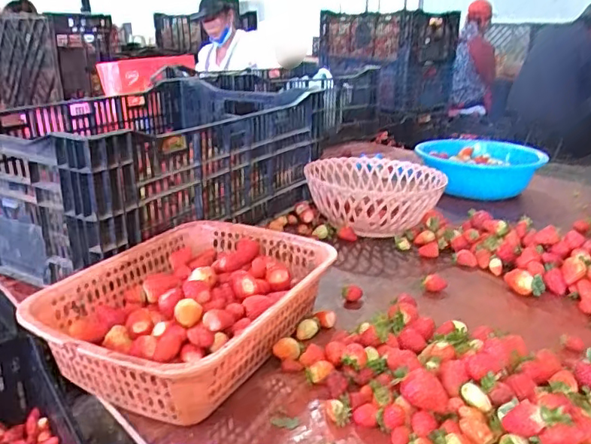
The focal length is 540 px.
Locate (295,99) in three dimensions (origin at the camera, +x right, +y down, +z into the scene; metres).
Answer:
(0.001, -0.240, 1.051)

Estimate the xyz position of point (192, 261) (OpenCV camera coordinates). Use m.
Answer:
(-0.142, 0.055, 0.742)

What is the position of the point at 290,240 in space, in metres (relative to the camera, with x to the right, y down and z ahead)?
(-0.007, 0.025, 0.738)

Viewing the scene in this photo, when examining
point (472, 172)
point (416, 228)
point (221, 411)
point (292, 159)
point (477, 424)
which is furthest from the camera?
point (472, 172)

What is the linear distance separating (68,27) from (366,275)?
5.042ft

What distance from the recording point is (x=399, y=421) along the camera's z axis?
0.493m

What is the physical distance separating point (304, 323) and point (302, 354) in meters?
0.065

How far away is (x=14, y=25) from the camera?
204.5 centimetres

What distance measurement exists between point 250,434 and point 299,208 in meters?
0.612

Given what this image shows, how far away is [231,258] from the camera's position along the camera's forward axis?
723 mm

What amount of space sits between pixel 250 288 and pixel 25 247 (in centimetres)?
36.7

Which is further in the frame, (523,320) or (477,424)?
(523,320)

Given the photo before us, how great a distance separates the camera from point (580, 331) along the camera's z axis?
67.3 centimetres

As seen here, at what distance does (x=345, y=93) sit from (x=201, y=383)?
135.8 centimetres

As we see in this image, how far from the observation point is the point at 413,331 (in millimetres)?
637

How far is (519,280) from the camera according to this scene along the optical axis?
2.472ft

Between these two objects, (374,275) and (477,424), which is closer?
(477,424)

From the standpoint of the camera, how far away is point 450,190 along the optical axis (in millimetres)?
1213

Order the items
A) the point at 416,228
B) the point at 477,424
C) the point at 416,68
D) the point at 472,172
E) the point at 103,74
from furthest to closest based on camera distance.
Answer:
the point at 416,68 → the point at 103,74 → the point at 472,172 → the point at 416,228 → the point at 477,424

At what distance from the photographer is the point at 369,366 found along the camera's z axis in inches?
22.22

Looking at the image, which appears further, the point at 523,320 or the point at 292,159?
the point at 292,159

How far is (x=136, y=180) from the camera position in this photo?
712 millimetres

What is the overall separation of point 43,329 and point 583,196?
3.820ft
